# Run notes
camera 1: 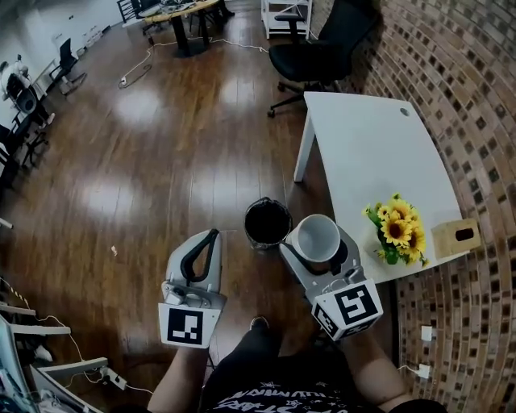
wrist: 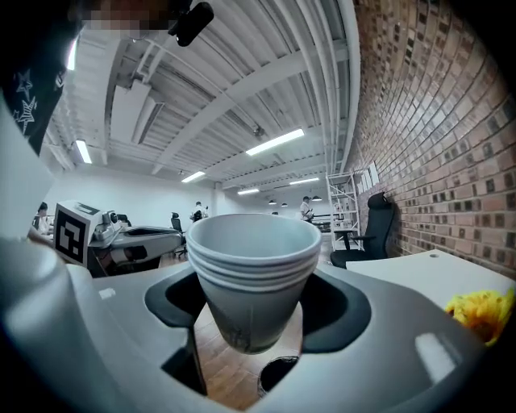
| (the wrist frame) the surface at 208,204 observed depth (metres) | 5.11 |
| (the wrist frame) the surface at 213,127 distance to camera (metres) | 2.15 |
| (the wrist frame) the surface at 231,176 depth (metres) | 5.05 |
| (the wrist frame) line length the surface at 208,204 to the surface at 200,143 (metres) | 3.02 |
